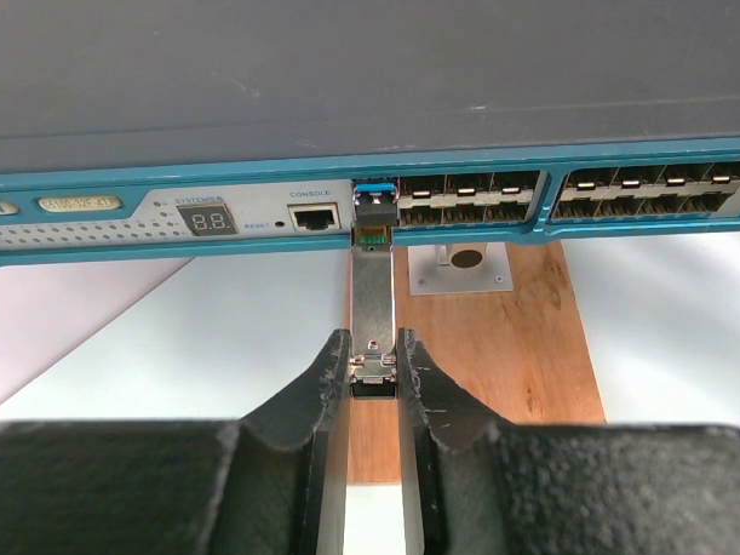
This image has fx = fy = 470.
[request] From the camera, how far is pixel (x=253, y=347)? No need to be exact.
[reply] I'd say 456 millimetres.
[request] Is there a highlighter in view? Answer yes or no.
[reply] no
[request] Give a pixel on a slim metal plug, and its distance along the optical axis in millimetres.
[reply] (x=374, y=281), 151 millimetres
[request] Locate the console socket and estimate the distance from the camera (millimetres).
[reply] (x=314, y=216), 163 millimetres
